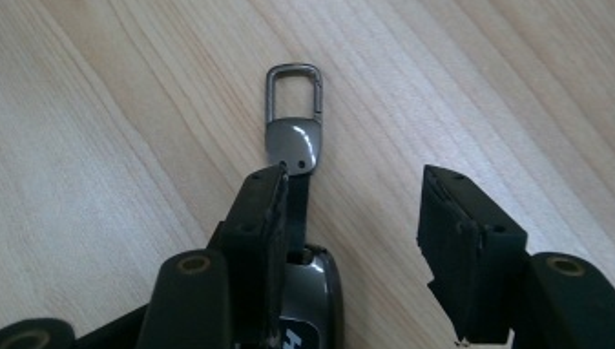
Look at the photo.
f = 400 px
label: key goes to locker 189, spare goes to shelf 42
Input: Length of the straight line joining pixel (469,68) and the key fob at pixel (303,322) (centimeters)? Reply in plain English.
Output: Going straight from pixel (469,68) to the key fob at pixel (303,322) covers 11.0 centimeters.
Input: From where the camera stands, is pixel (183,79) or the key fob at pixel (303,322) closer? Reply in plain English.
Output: Checking pixel (183,79) against the key fob at pixel (303,322), the one with less depth is the key fob at pixel (303,322).
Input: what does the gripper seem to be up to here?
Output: it looks like the open gripper is lining up to pick up the key fob with the clip on it.
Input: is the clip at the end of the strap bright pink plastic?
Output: no, the clip is a shiny dark grey, metallic-looking one.
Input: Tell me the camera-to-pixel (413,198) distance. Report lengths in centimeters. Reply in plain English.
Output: In this image, the depth of pixel (413,198) is roughly 14.6 centimeters.
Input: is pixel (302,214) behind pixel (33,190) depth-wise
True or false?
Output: False.
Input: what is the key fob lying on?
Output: it's lying on a light surface with a wood grain pattern.
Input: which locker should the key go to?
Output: the key should go to locker 189.
